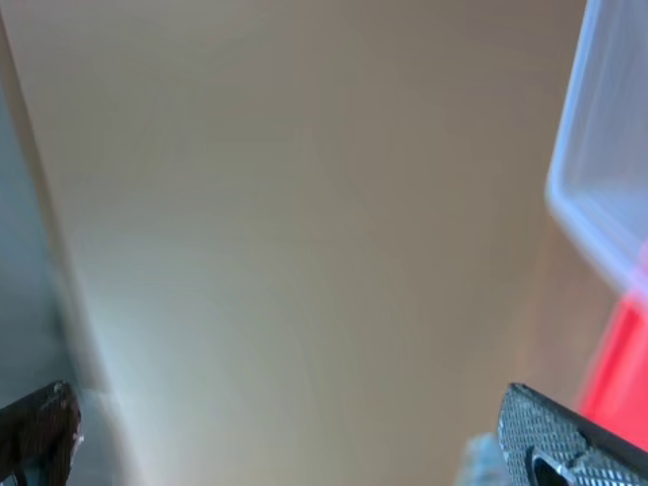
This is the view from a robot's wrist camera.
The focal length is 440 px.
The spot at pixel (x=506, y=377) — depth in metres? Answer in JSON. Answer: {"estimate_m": 0.691}
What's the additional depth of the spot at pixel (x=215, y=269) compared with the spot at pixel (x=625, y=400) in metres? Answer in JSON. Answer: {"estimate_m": 0.254}
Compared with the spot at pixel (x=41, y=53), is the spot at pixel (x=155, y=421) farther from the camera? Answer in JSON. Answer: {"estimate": true}
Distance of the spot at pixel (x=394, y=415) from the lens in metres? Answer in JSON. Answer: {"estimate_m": 0.754}
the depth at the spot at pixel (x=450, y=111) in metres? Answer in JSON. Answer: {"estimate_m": 0.545}
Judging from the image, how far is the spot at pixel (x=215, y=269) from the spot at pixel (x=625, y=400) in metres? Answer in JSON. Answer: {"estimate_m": 0.505}
